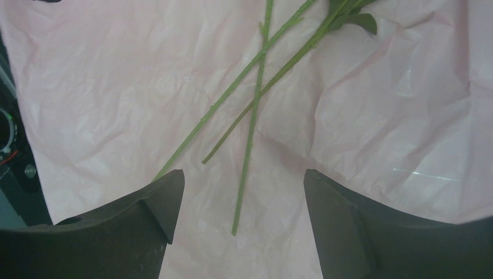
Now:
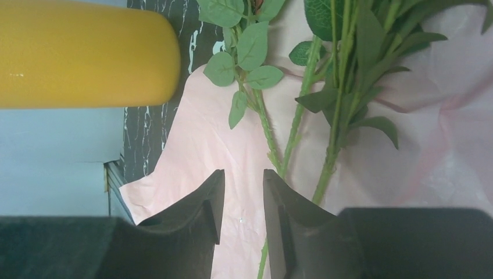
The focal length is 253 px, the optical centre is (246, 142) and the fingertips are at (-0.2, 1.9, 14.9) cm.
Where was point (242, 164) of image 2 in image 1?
[216, 25]
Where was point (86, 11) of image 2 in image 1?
out of view
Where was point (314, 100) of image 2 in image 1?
out of view
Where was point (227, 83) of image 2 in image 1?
out of view
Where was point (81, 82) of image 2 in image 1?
out of view
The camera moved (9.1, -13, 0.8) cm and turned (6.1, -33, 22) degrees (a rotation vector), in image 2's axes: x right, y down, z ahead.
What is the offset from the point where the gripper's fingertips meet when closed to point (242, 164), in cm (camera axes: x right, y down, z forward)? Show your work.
Match in image 1: (216, 25)
Lens distortion: small
Without the rotation = (216, 25) rotated by (-6.1, 33, -22) degrees = (325, 42)
Parallax in y = 42 - 164 = -122 px
Pixels from centre = 42 - 142 = -100 px
Depth = (focal length * move down - pixels from centre * move ahead) / parallax = (253 * (-13) - (-100) * 0.8) / (-122) = (-3289 - (-80)) / (-122) = -3209 / (-122) = 26.3 cm
Right of the camera = (x - centre x) * depth / focal length = (242 - 246) * 26.3 / 253 = -0.4 cm
Down from the camera = (y - centre y) * depth / focal length = (164 - 142) * 26.3 / 253 = 2.3 cm
From the fingertips = (right, down, depth) - fingertips = (-0.4, 2.3, 26.3) - (-0.2, 1.9, 14.9) = (-0.2, 0.4, 11.4) cm
Between the fingers? no
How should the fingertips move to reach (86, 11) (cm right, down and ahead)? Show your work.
Match in image 1: out of view, so can't triangulate
Estimated depth: about 25.2 cm
Right of the camera: about -16.2 cm
Down from the camera: about -13.2 cm
From the fingertips = (right, down, depth) - fingertips = (-16.2, -13.2, 25.2) - (-0.2, 1.9, 14.9) = (-16.0, -15.1, 10.3) cm
Between the fingers? no
